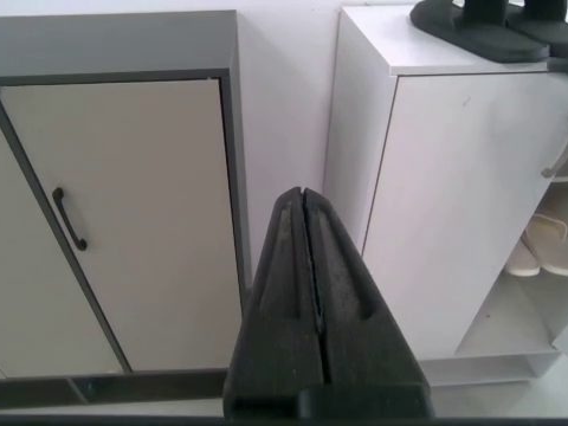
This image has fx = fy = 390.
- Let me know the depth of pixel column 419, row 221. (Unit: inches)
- 20.5 inches
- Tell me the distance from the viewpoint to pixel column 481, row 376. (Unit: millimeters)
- 866 millimeters
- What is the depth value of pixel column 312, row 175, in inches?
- 30.6 inches
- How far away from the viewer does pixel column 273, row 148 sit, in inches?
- 28.7 inches
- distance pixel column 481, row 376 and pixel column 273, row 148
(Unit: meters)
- 0.675 meters
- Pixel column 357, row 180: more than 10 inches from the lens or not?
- yes
